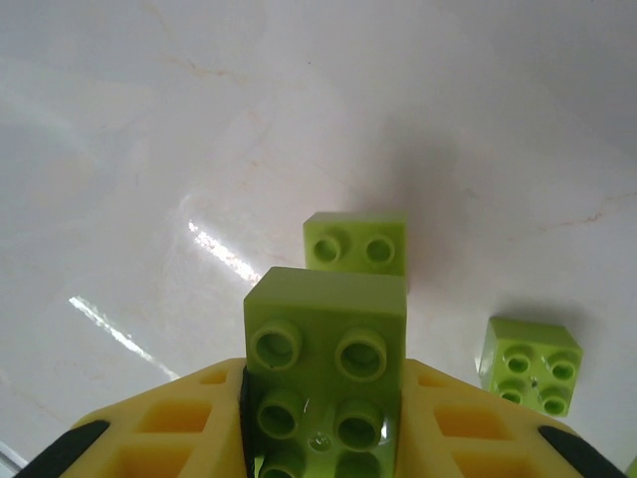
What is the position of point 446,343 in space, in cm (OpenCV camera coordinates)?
(6.1, 4.9, 18.3)

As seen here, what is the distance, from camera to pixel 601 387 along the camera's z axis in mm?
171

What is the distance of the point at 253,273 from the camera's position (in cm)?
19.6

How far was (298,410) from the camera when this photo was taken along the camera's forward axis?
7.8 centimetres

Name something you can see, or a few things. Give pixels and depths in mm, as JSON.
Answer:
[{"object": "green bricks", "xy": [325, 329], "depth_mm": 76}]

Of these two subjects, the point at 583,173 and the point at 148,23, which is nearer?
the point at 583,173

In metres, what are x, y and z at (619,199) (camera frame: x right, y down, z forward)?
(0.118, -0.015, 0.151)

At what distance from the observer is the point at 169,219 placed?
0.199 metres

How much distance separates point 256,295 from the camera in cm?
7.9

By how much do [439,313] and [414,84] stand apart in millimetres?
101

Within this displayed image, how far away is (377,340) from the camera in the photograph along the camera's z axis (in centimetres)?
7.2

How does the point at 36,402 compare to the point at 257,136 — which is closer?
the point at 257,136

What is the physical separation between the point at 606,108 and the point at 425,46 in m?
0.071

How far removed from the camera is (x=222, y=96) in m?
0.176

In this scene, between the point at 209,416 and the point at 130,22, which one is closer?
the point at 209,416

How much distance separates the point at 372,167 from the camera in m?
0.169

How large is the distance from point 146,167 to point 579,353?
0.684ft

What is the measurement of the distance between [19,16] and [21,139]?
60 millimetres
